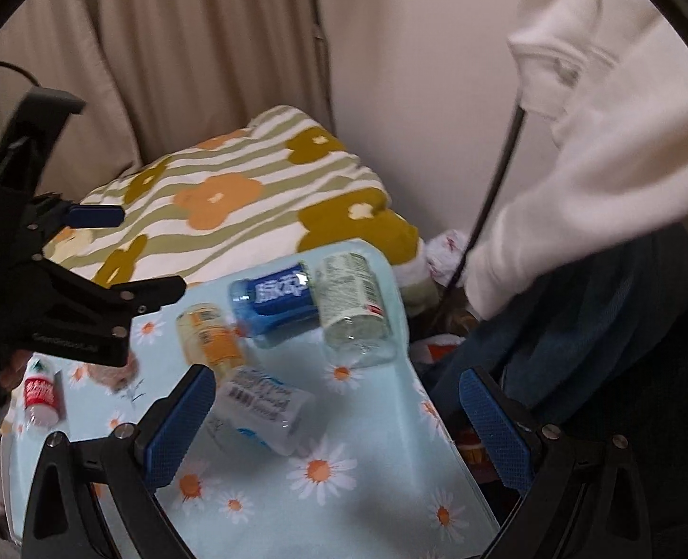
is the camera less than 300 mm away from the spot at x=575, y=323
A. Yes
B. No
A
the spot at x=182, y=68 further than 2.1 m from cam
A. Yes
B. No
B
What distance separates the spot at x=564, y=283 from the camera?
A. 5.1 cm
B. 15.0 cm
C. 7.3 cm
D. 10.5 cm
B
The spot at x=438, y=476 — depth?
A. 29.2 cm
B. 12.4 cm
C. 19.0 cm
C
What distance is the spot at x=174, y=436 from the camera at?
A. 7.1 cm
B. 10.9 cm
A
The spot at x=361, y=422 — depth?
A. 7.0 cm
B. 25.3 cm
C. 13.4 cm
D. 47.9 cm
B
